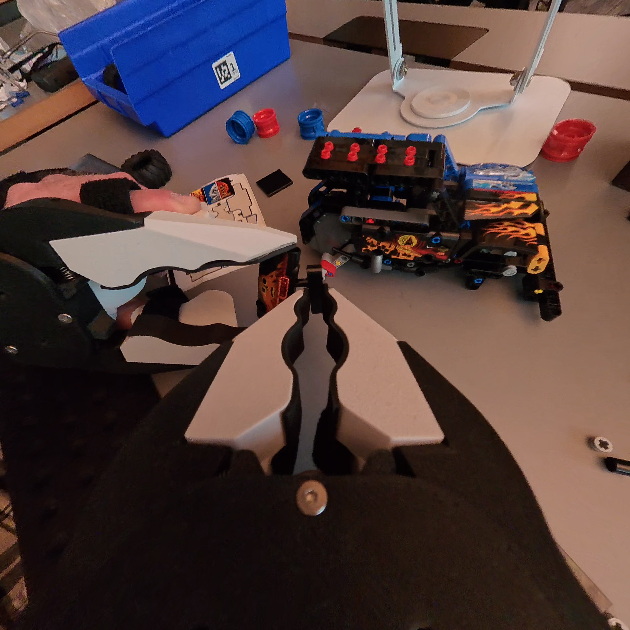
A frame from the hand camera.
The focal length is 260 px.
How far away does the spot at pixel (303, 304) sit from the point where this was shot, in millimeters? About 120 millimeters
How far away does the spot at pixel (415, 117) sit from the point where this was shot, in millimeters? About 297 millimeters
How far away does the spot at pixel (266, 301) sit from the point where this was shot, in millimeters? About 153 millimeters
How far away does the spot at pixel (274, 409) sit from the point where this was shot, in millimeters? About 70 millimeters
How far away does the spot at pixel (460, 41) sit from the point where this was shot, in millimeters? About 377 millimeters
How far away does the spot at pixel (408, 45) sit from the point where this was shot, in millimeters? About 400 millimeters
